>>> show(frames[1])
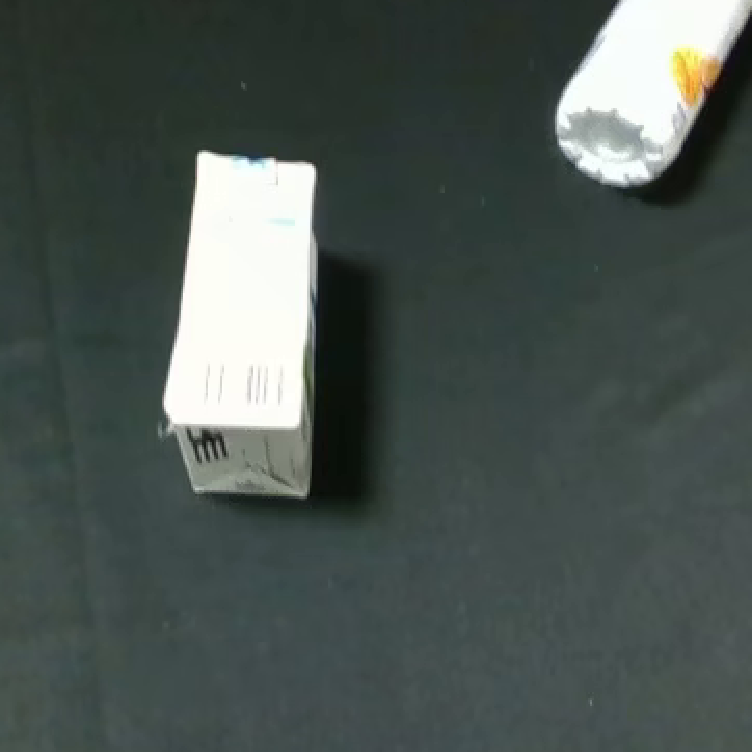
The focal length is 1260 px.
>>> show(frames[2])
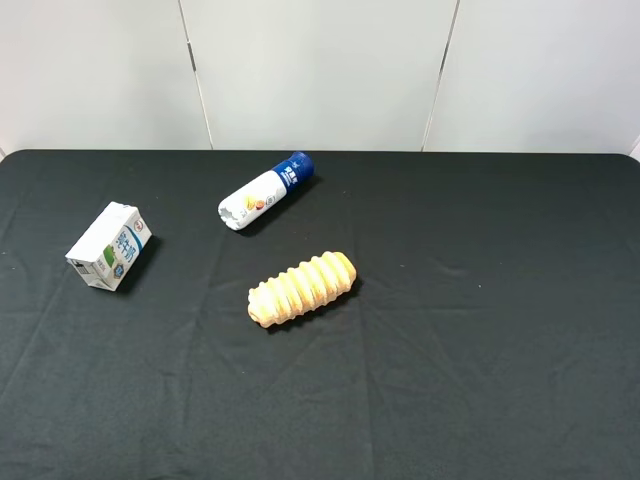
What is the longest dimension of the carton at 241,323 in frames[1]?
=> approximately 117 mm
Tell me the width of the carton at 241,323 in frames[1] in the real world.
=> approximately 43 mm
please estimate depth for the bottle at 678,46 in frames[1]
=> approximately 486 mm
